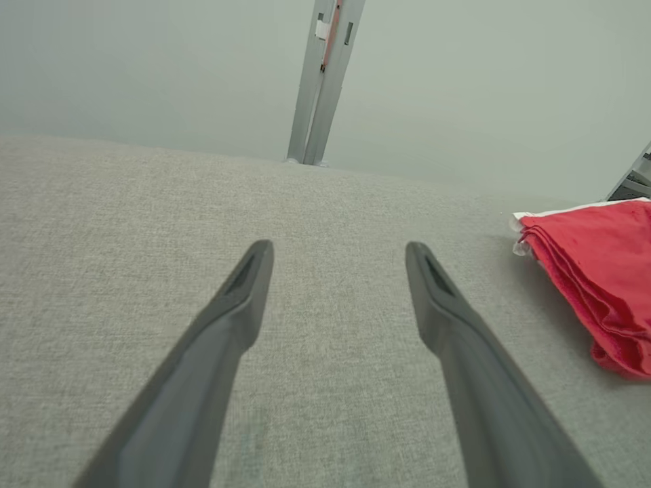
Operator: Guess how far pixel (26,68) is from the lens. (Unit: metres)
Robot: It's 0.477 m away.
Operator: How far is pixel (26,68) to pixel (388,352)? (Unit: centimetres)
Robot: I get 65.7 cm.
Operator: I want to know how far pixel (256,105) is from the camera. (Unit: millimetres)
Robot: 591 mm or so.
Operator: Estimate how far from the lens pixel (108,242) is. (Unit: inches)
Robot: Looks like 8.2 in.
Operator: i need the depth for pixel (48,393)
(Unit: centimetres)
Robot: I'd say 13.8 cm.
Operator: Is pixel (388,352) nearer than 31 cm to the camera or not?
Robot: yes
